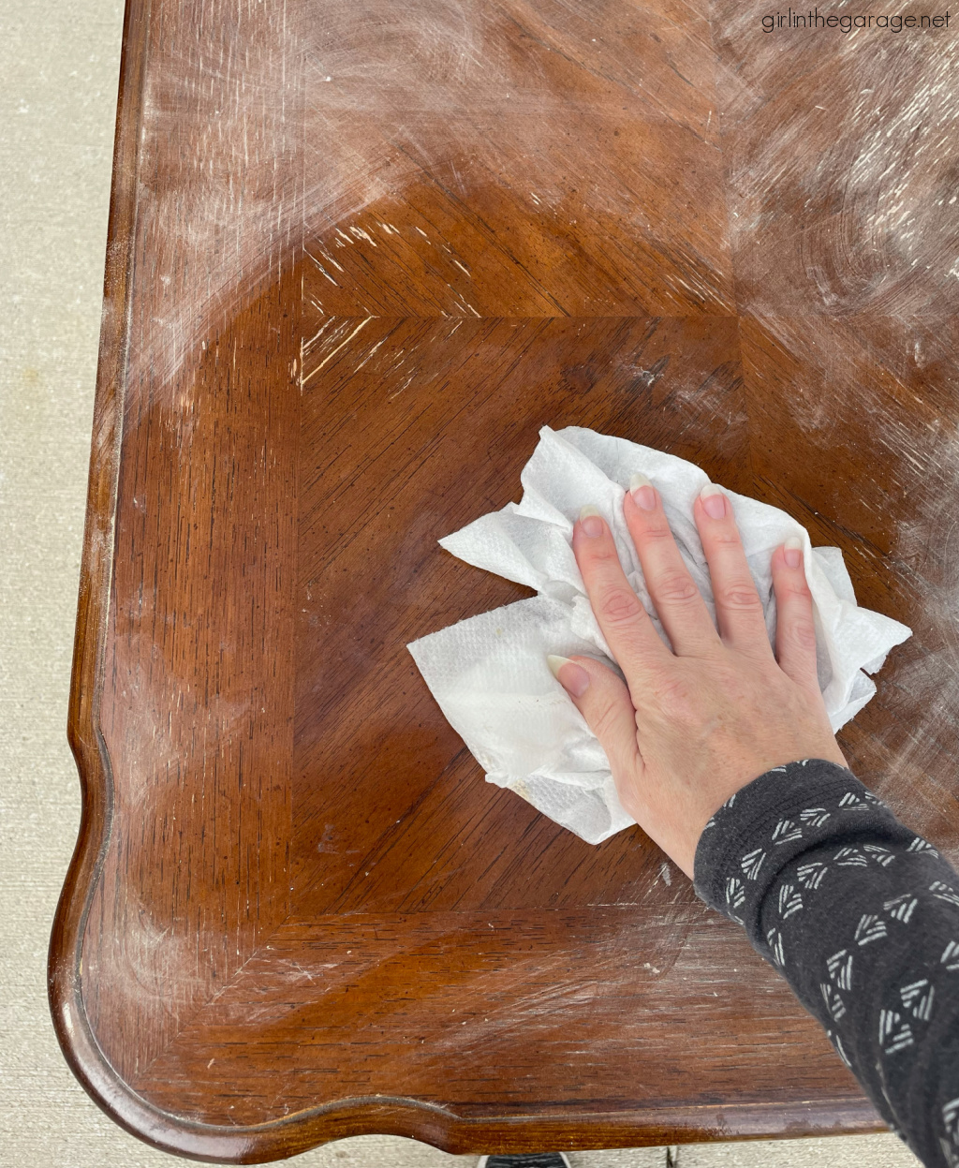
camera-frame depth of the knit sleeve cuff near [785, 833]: 38.4 centimeters
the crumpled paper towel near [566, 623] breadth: 19.4 centimeters
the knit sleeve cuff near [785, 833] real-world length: 8.1 centimeters
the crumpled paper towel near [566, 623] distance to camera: 46.3 centimeters
